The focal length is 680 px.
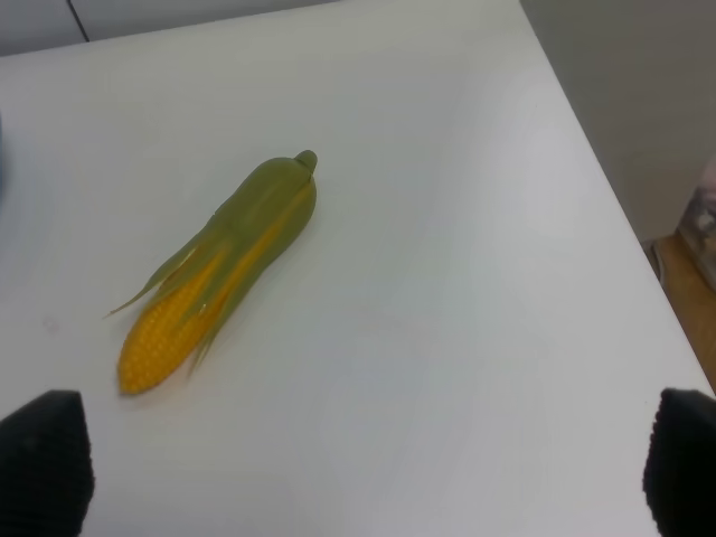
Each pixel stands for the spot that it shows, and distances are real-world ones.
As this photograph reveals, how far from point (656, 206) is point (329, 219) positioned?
90.9cm

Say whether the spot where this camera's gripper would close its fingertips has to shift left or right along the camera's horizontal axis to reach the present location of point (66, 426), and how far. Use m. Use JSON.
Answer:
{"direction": "left", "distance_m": 0.049}

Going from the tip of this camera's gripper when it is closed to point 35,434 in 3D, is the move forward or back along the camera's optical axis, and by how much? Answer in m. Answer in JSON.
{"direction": "back", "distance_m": 0.021}

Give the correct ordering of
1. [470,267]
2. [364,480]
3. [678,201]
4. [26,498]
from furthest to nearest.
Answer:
1. [678,201]
2. [470,267]
3. [364,480]
4. [26,498]

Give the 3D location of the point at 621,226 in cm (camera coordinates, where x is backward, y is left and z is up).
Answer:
(-45.4, -17.3, 2.8)

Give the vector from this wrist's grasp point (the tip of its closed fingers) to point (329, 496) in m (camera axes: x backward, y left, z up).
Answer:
(-0.237, 0.019, -0.089)

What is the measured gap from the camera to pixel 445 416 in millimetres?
380

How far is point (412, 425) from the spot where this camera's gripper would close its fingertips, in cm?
26.5

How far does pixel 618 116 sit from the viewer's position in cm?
98.6

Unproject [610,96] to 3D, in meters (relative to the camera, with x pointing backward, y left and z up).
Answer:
(-0.946, -0.344, 0.238)

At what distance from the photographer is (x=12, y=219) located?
499 millimetres

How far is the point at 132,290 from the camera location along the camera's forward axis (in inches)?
17.82

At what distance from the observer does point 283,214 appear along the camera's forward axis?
430 mm

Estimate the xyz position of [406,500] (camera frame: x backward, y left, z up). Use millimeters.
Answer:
(-353, -24, -119)

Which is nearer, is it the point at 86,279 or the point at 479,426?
the point at 479,426

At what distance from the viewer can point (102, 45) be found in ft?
2.05

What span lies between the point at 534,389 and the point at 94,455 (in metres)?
0.25

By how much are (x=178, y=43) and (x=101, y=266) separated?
0.826 ft

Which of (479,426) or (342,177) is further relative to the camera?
(342,177)

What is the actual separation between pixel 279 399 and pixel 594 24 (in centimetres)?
66.2

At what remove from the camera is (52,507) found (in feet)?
0.34

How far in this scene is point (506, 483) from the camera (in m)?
0.35

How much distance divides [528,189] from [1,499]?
0.43 metres

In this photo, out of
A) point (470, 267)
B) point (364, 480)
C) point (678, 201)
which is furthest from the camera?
point (678, 201)

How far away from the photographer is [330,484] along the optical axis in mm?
361

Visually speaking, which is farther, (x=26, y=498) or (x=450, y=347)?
(x=450, y=347)

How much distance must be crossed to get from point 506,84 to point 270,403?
0.32 m
